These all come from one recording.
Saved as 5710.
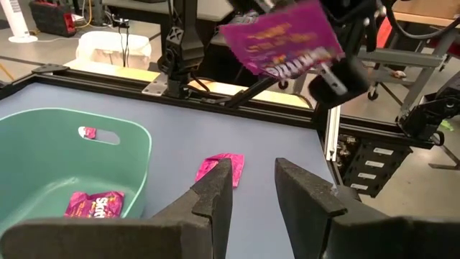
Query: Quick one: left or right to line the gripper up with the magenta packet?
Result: left
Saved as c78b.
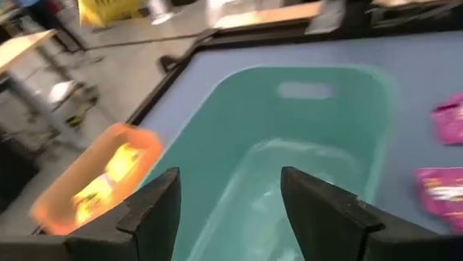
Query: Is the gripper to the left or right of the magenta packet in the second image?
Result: left
